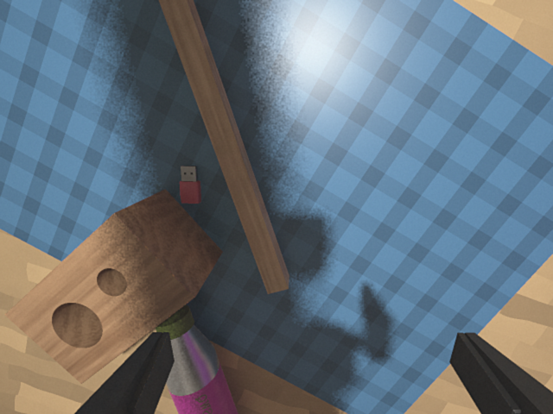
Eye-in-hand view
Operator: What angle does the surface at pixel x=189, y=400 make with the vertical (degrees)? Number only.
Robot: 84
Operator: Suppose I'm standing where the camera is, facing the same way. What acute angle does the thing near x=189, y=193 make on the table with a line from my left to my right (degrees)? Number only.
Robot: 89
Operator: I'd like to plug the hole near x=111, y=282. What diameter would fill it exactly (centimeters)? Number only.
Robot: 2.0
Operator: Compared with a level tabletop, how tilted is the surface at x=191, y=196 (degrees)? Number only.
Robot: 1
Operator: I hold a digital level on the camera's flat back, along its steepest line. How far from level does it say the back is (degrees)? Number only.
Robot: 16
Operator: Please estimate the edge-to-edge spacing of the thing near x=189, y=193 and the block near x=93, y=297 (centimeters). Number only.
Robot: 0.5
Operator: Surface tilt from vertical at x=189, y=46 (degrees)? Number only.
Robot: 90
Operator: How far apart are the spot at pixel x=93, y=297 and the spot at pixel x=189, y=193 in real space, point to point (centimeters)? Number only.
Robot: 9.6
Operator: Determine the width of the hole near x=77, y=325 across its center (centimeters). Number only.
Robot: 3.5
